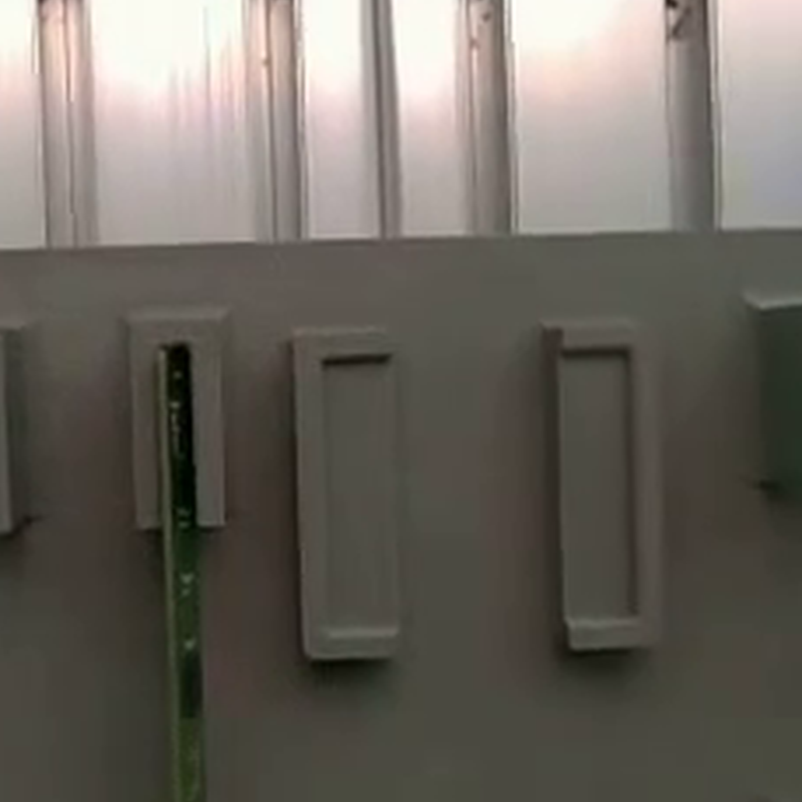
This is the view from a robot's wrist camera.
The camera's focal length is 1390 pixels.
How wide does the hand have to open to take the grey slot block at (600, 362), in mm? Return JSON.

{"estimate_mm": 18}

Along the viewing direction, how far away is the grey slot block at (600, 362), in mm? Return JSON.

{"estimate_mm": 249}

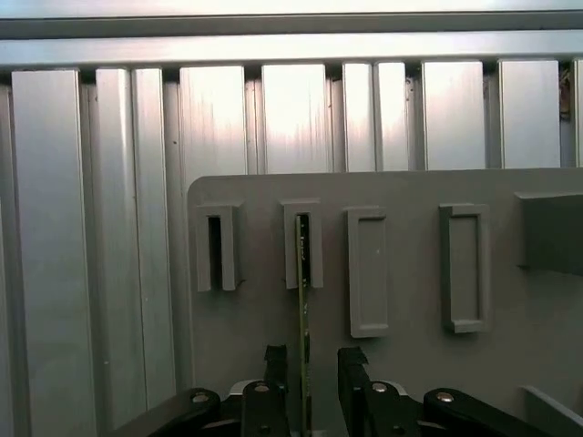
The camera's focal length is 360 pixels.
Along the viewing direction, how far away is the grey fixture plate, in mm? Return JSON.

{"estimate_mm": 175}

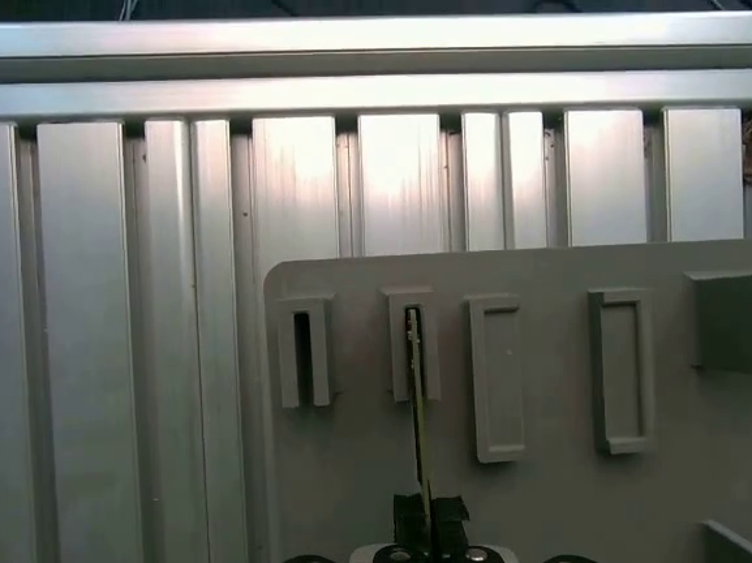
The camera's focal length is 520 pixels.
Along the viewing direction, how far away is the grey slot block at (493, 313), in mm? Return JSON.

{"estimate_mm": 182}

